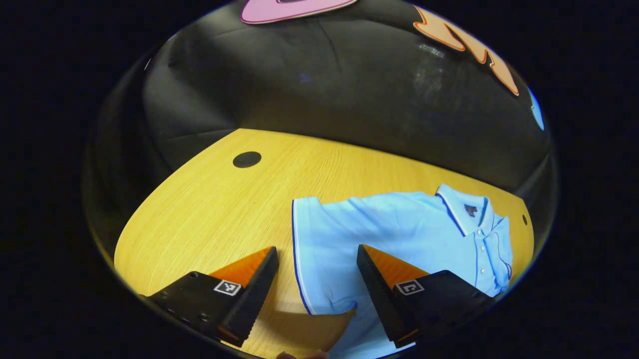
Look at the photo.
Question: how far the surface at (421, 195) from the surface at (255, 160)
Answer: 268 mm.

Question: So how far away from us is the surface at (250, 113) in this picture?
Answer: 312 mm.

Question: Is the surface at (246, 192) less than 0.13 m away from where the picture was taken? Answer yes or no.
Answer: No.

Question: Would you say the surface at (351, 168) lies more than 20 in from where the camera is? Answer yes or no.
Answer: No.

